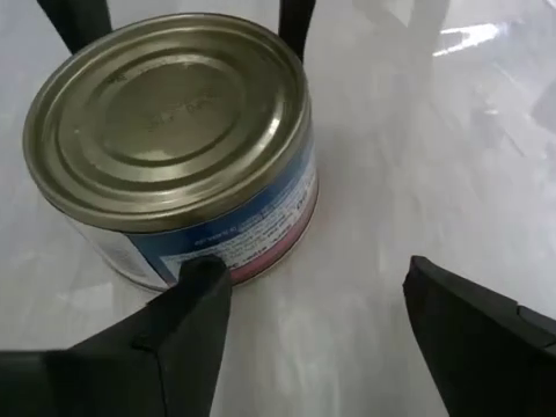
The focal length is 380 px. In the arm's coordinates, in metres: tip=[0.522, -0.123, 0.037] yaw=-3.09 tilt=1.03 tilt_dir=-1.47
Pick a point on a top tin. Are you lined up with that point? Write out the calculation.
Top tin: at (168, 117)
Going straight down, the gripper lands at: (317, 290)
Error right in the image ≈ -0.034 m
Error up in the image ≈ 0.023 m
Image right, in the arm's axes = (cos(yaw), sin(yaw)) = (cos(-3.09), sin(-3.09)) = (-0.999, -0.052)
Image up, in the arm's axes = (-sin(yaw), cos(yaw)) = (0.052, -0.999)
Move = error right · image right + error up · image up = -0.034 · (-0.999, -0.052) + 0.023 · (0.052, -0.999) = (0.035, -0.021) m
Goal = tip + move = (0.522, -0.123) + (0.035, -0.021) = (0.557, -0.144) m
Length of the move = √(0.035² + (-0.021)²) = 0.041 m
Lined up (within 0.02 m)? 0.041 ≥ 0.02, so no
